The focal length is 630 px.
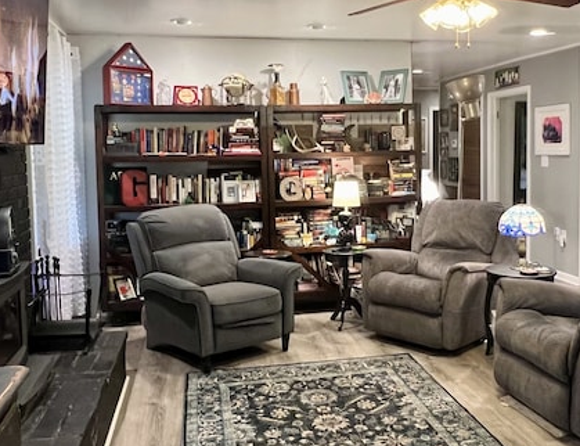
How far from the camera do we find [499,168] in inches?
300

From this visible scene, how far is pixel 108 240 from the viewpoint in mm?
5145

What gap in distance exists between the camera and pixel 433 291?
13.1 feet

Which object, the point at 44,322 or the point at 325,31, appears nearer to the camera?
the point at 44,322

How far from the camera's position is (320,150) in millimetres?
5357

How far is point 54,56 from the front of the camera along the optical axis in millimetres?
4137

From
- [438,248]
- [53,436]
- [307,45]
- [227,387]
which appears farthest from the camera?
[307,45]

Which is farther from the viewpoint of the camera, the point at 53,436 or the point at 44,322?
the point at 44,322

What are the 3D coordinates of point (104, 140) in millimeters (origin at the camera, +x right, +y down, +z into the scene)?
(-1439, -648, 5067)

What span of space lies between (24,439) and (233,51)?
3.74 m

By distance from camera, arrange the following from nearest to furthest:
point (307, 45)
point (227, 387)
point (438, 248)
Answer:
point (227, 387) → point (438, 248) → point (307, 45)

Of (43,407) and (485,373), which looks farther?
(485,373)

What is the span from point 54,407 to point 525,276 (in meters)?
2.63

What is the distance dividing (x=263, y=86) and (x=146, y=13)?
136 centimetres

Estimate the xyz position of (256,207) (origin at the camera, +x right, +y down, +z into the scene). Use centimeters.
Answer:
(-27, -14, 530)

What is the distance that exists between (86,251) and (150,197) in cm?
68

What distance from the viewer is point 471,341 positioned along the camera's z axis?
409 cm

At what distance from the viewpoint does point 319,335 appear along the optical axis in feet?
15.2

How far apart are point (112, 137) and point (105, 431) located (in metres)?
2.77

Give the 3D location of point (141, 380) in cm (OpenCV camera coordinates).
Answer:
(-85, 91, 385)

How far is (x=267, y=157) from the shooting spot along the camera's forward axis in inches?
205

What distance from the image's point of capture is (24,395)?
2582 mm

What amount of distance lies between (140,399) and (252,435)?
813 mm
